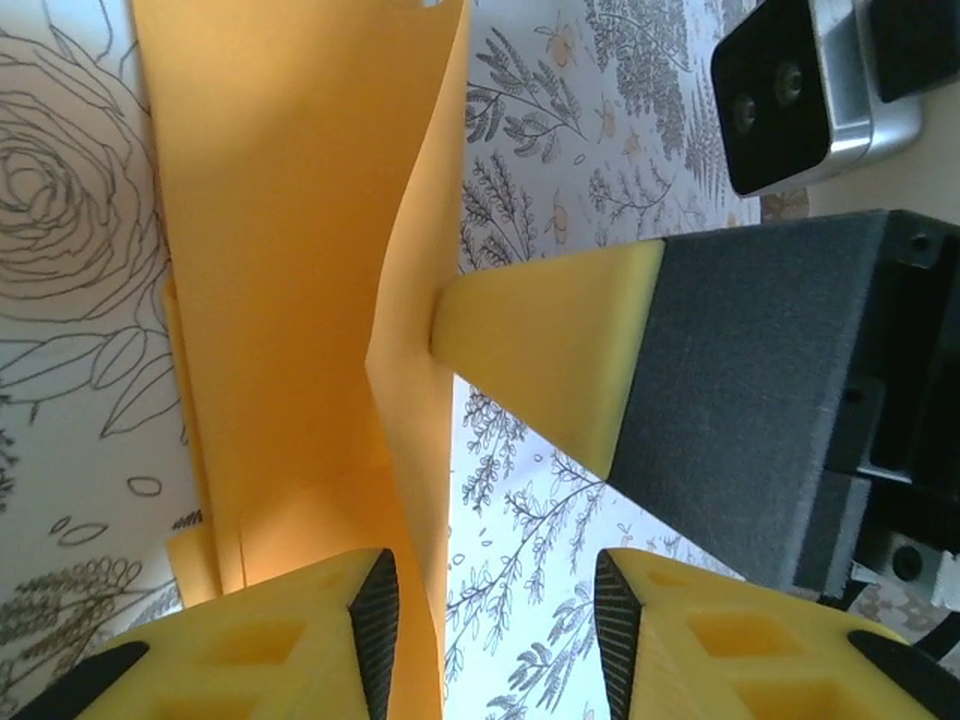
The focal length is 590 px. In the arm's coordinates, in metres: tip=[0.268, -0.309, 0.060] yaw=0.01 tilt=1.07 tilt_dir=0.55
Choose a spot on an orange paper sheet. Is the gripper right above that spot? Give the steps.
Orange paper sheet: pixel (308, 116)
Spot straight below the gripper: (307, 535)
Offset right in the image ≈ -0.002 m
Offset up in the image ≈ 0.084 m
Image right, in the arm's axes = (cos(yaw), sin(yaw)) = (cos(0.01), sin(0.01)) = (1.000, 0.010)
Image up, in the arm's axes = (-sin(yaw), cos(yaw)) = (-0.010, 1.000)
Move = offset right × image right + offset up × image up = -0.002 × (1.000, 0.010) + 0.084 × (-0.010, 1.000) = (-0.003, 0.084) m
Goal = tip + move = (0.268, -0.309) + (-0.003, 0.084) = (0.265, -0.225) m
Length of the move = √((-0.003)² + 0.084²) = 0.084 m
Lined up (within 0.02 m)? 0.084 ≥ 0.02, so no
